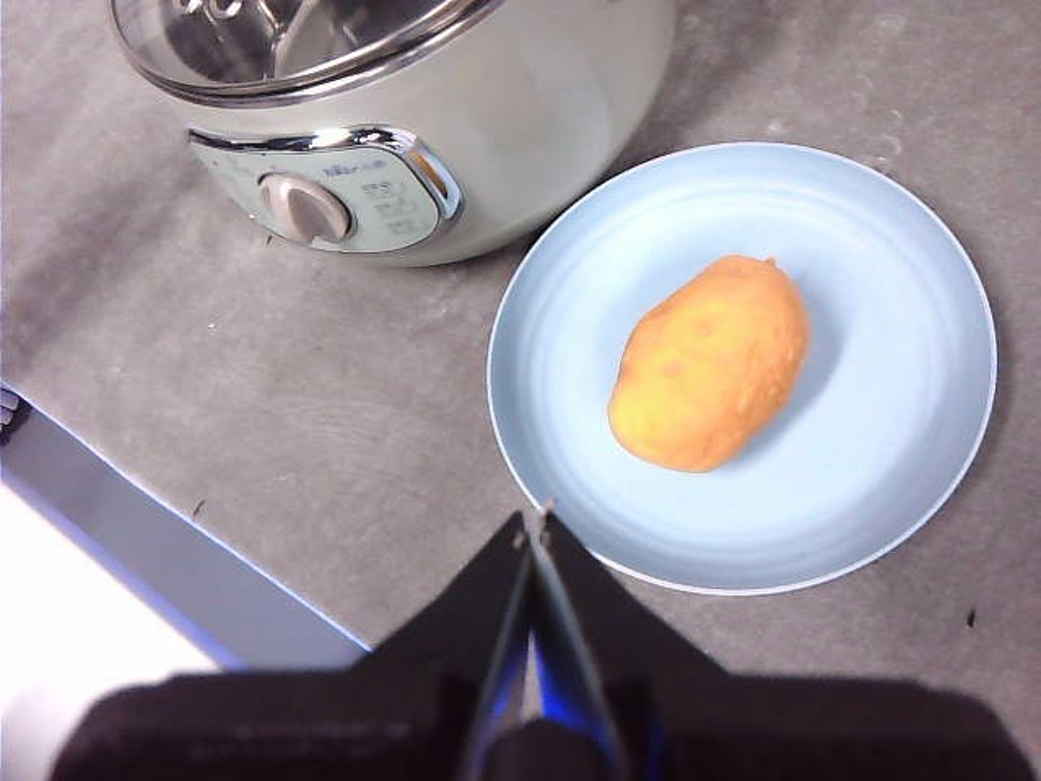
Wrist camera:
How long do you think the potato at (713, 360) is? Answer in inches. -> Roughly 3.6 inches at its longest.
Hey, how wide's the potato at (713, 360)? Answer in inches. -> About 2.4 inches across.
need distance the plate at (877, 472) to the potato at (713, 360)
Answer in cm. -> My estimate is 8.3 centimeters.
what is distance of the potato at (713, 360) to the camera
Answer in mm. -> Looks like 266 millimeters.
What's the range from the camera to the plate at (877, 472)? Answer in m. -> Its depth is about 0.286 meters.
